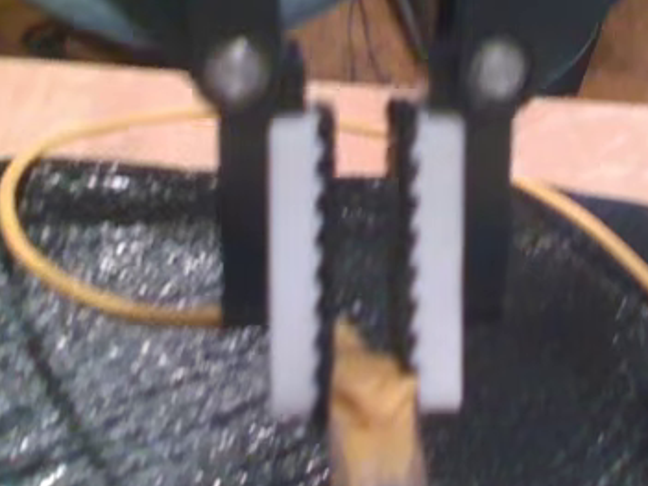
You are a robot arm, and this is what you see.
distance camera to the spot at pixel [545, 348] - 18.3 in.
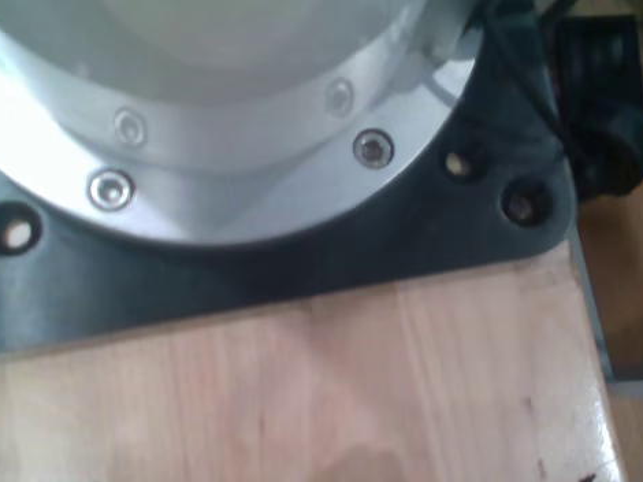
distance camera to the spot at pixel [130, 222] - 6.5 in.
